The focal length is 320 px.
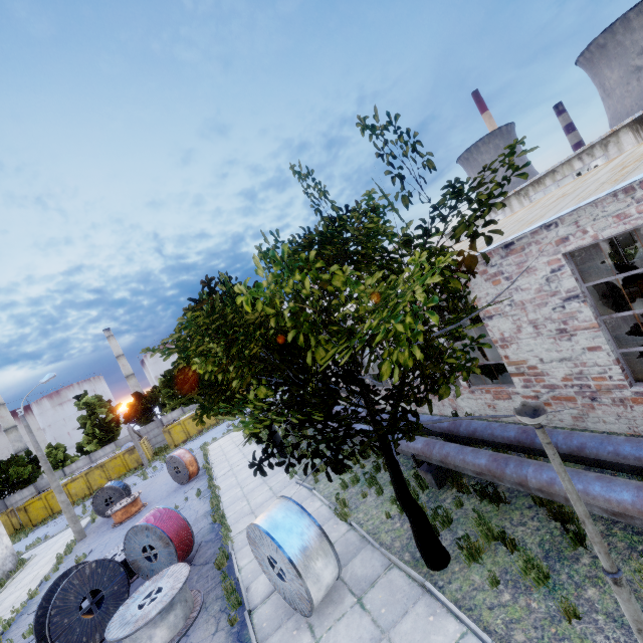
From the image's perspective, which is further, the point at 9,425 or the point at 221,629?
the point at 9,425

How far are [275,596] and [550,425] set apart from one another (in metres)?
8.20

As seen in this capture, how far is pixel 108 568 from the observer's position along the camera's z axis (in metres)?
9.80

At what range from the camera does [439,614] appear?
5383 mm

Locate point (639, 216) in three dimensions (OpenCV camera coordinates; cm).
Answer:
(548, -181, 554)

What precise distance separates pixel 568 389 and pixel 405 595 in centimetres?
594

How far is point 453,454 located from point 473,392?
3881 mm

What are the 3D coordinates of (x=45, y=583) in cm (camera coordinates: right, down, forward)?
(-1346, 1278, 1570)

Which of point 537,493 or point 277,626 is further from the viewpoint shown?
point 277,626

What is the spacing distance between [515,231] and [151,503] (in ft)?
78.5

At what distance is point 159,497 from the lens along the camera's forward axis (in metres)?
20.5

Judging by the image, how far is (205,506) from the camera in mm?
15188

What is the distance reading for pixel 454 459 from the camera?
724cm

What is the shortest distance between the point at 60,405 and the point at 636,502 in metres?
82.8

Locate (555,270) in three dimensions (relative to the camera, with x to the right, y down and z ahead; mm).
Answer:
(5092, -1106, 7008)

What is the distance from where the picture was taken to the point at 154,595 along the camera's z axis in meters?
8.41

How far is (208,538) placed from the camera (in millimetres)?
12016

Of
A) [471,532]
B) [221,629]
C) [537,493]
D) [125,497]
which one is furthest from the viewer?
[125,497]

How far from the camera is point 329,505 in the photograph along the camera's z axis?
998 cm

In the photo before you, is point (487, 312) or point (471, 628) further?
point (487, 312)

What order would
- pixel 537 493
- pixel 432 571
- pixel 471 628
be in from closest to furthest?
pixel 471 628 < pixel 537 493 < pixel 432 571

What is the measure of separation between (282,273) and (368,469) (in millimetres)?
8759

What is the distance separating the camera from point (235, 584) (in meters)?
8.69
